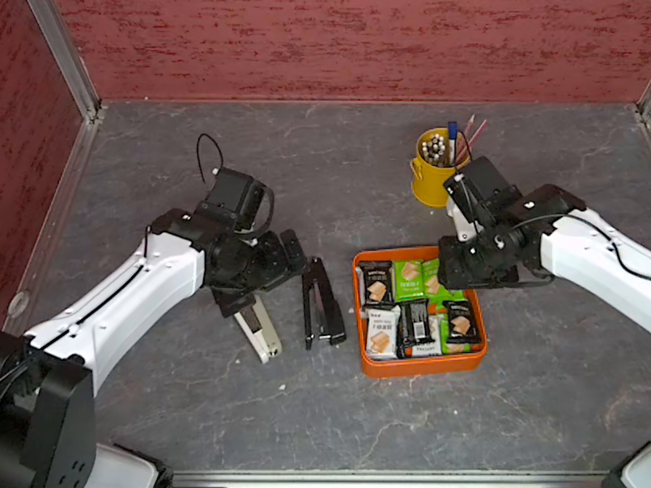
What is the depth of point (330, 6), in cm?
109.0
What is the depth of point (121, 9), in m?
1.09
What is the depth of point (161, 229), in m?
0.61
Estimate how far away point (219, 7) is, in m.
1.09
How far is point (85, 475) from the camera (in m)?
0.47
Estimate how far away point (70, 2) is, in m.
1.08
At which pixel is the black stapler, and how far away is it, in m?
(323, 321), 0.908 m
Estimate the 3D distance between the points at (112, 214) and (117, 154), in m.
0.15
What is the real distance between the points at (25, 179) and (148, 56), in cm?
33.0
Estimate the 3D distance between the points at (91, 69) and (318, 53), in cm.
47.1
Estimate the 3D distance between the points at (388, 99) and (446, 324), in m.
0.54
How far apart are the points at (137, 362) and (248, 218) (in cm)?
35.6
